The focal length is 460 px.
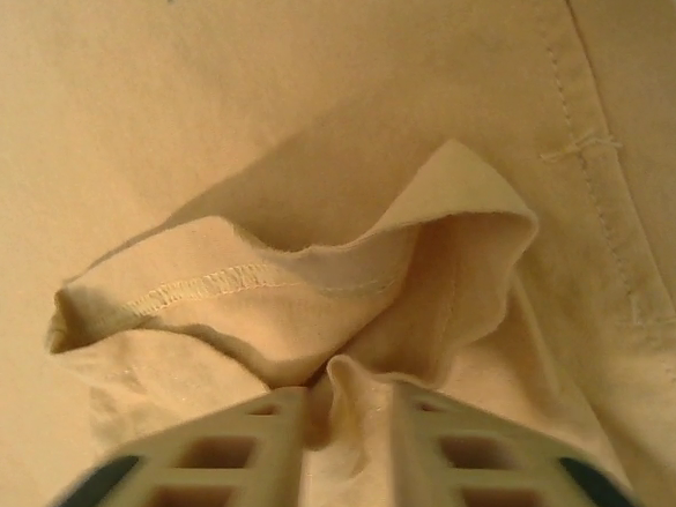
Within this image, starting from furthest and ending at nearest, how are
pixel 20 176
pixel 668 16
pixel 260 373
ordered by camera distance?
pixel 20 176
pixel 260 373
pixel 668 16

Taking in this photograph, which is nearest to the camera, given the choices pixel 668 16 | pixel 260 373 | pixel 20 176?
pixel 668 16

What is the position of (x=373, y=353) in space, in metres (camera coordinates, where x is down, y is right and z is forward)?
(0.023, 0.008, 0.106)

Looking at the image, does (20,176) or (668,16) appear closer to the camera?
(668,16)

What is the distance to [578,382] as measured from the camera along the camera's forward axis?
0.317 feet

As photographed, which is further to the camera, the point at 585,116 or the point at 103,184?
the point at 103,184

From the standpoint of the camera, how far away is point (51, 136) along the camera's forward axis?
14.0 centimetres

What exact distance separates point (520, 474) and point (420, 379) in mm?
40

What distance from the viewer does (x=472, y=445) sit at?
0.073 m

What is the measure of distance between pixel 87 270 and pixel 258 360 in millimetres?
73

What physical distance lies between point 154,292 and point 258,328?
0.041 metres

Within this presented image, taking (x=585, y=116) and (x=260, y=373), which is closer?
(x=585, y=116)

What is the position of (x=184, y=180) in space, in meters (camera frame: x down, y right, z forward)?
(-0.020, -0.042, 0.126)

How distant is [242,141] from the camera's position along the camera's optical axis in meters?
0.114

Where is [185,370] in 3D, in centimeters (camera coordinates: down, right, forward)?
(3.5, -4.6, 13.8)

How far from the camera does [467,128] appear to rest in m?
0.091

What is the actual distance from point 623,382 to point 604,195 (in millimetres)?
42

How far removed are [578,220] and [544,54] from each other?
0.105 feet

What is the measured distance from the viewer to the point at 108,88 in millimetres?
125

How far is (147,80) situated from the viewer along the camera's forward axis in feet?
0.391

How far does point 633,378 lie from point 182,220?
0.388ft

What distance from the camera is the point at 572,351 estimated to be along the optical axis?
0.095 metres

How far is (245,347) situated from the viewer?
0.124 meters
